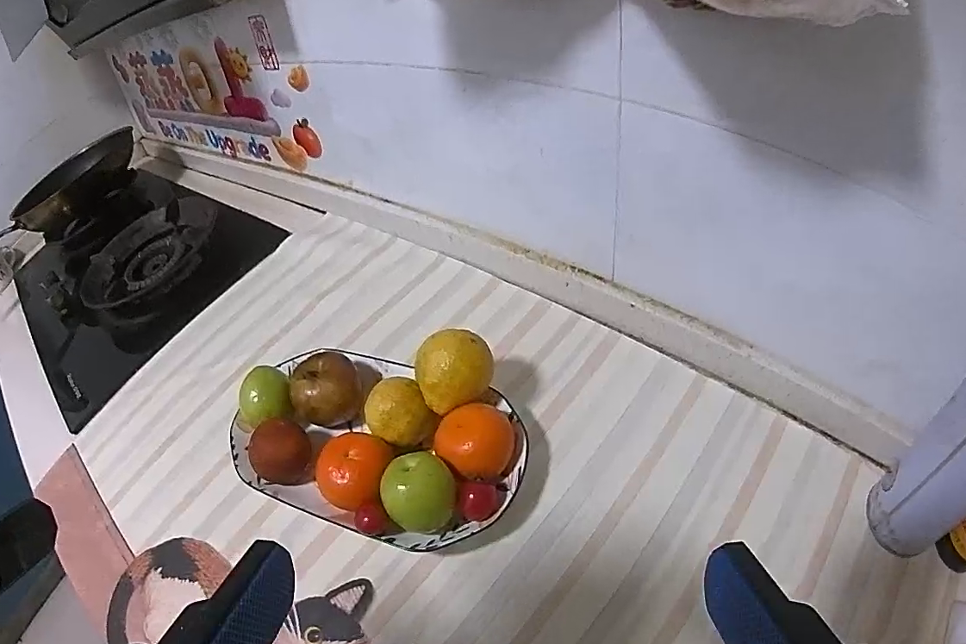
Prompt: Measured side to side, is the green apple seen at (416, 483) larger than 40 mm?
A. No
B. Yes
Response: B

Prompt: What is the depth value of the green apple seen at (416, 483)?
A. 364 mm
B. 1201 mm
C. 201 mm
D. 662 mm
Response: A

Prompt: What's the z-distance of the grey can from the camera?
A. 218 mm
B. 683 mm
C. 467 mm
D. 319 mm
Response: D

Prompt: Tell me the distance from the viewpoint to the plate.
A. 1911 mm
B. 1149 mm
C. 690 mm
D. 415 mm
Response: D

